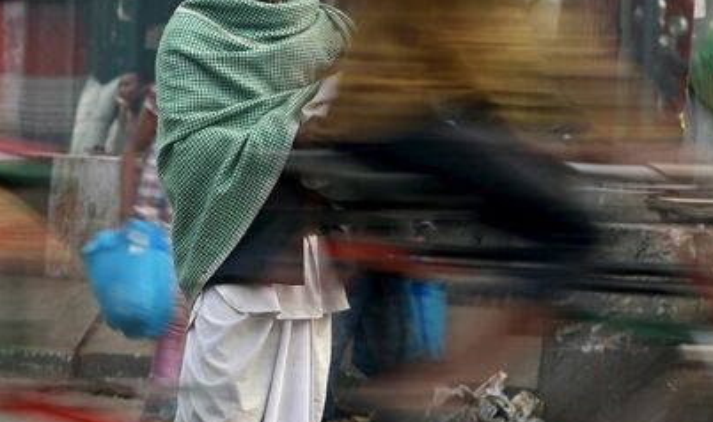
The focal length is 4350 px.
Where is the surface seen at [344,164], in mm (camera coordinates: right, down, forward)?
(-16, -67, 6207)

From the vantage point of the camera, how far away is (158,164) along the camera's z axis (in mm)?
8850

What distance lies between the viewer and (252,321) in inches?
354

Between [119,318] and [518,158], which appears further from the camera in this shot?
[119,318]

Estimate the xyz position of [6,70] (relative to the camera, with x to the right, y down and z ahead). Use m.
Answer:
(-0.67, -0.27, 8.32)

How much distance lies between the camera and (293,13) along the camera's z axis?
8.59 meters

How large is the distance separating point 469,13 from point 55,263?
3.70 ft

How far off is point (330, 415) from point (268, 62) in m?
4.83

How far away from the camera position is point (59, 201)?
681 inches

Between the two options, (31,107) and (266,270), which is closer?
(266,270)

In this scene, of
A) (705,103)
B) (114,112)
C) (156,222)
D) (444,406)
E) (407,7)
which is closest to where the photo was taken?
(407,7)

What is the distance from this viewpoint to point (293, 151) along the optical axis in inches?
254

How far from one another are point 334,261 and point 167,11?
1782 centimetres

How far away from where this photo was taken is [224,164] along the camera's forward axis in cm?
821

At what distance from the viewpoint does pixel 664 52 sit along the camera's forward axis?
78.9 feet

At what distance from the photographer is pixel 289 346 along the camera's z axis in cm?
916

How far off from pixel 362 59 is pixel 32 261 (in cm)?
62

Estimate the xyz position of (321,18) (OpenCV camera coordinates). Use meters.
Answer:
(-0.07, -0.38, 8.57)

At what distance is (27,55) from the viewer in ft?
27.8

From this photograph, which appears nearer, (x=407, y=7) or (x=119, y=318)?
(x=407, y=7)

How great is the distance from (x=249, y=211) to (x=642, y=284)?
161 cm

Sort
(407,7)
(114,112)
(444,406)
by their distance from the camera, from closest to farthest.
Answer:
(407,7)
(444,406)
(114,112)

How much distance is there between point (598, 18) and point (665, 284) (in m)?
0.41
